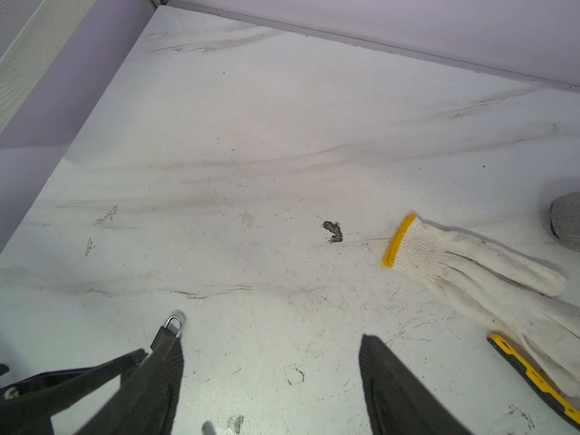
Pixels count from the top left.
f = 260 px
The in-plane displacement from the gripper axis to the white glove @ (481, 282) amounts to 0.227 m to the right and 0.104 m down.
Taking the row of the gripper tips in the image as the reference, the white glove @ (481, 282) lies above it.
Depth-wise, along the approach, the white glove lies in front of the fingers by 0.143 m.
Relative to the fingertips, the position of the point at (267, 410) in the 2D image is lower.
